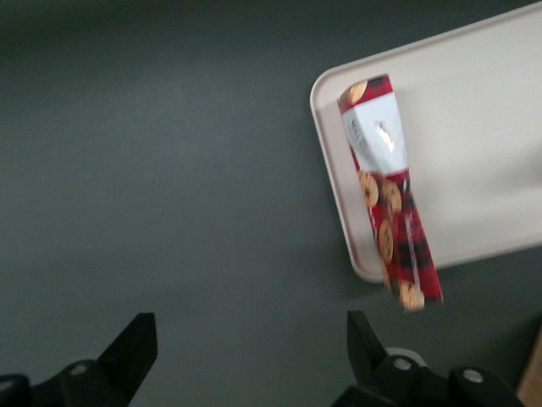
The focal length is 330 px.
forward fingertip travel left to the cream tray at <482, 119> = 9.5 in
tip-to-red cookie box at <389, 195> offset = right: 5.1 in, then up: 1.4 in, then forward: 6.9 in
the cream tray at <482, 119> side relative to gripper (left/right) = right
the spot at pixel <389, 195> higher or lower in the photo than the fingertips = higher
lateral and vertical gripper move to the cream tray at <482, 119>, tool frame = right: 10.2 in, then up: 4.7 in
